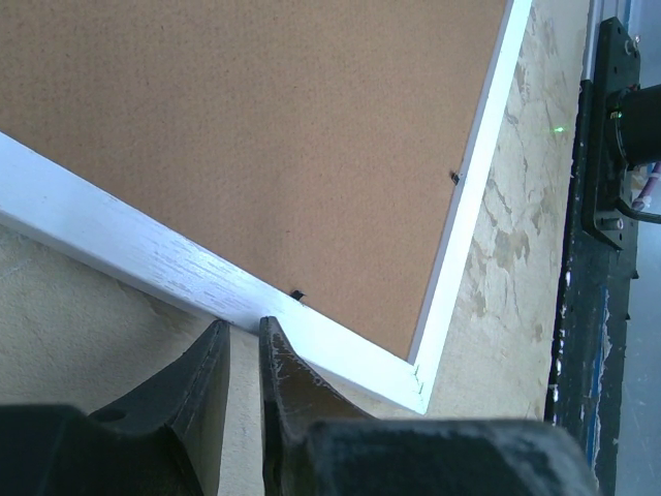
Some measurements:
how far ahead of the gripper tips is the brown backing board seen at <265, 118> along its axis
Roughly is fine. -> 8 centimetres.
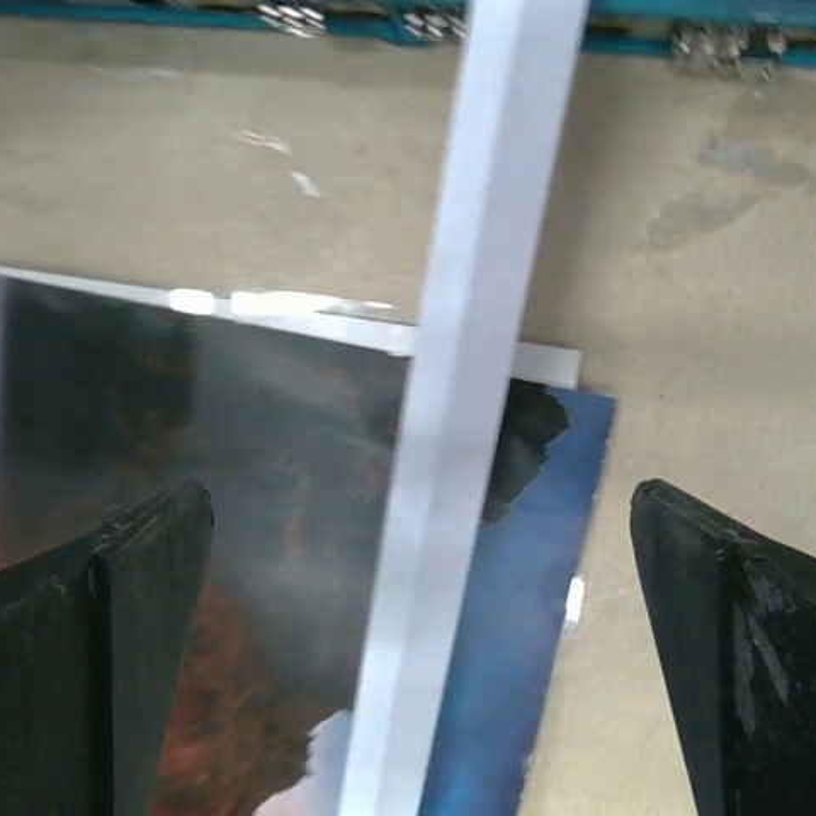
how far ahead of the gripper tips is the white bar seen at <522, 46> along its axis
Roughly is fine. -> 8 centimetres.
